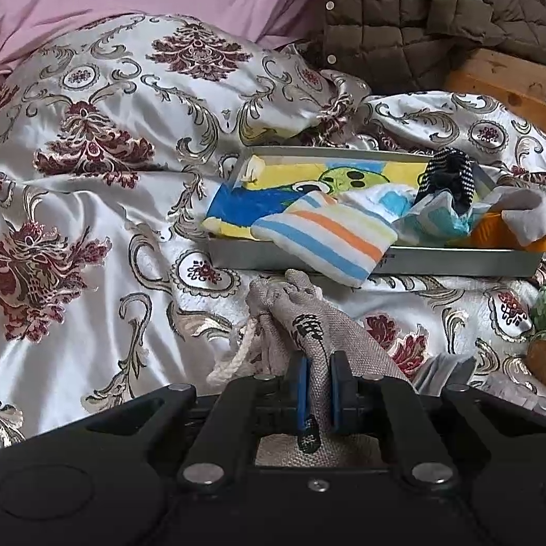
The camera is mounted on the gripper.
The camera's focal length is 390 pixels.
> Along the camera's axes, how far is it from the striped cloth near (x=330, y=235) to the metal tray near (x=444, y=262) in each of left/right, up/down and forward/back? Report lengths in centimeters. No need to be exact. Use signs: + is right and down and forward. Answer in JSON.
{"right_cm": 12, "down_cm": 2, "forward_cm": 3}
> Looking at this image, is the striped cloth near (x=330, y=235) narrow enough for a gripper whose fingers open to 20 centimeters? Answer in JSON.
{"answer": true}
